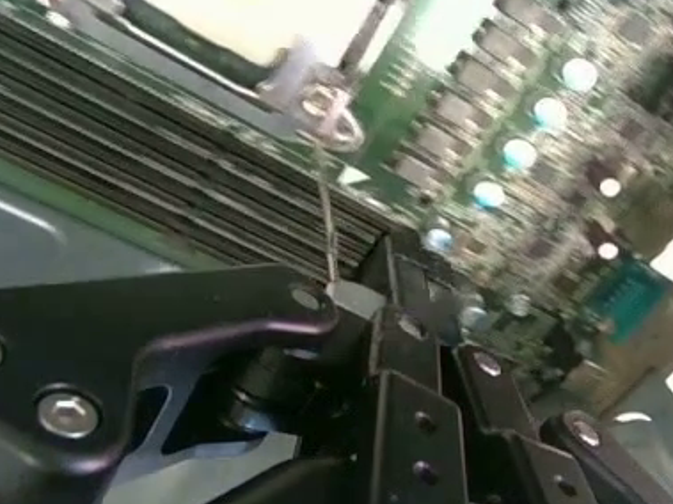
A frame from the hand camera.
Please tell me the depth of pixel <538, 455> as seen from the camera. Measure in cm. roughly 9.8 cm
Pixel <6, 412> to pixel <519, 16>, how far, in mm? roughly 167 mm
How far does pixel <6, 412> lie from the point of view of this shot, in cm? roughly 6.8 cm
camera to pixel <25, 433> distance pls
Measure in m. roughly 0.066 m
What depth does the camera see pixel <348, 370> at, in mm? roughly 116 mm
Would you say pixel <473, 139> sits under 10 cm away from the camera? nope
